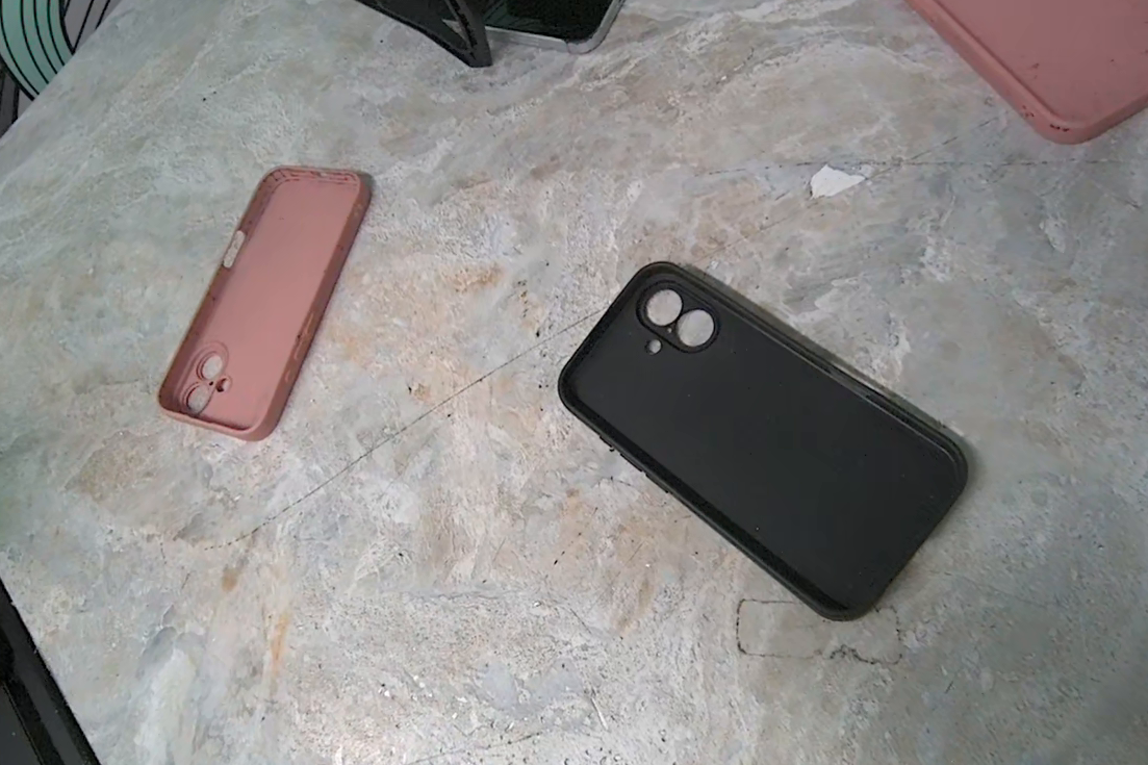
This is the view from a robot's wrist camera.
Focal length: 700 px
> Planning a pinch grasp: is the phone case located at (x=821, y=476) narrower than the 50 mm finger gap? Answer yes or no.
No.
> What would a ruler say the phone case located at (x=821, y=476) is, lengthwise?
152 mm.
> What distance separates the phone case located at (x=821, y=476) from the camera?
264 mm.
